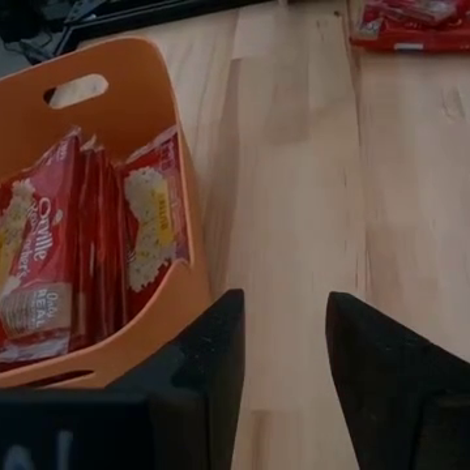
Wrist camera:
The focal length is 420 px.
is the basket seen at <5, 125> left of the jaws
Yes
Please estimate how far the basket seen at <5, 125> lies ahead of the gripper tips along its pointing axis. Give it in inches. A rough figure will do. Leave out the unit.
11
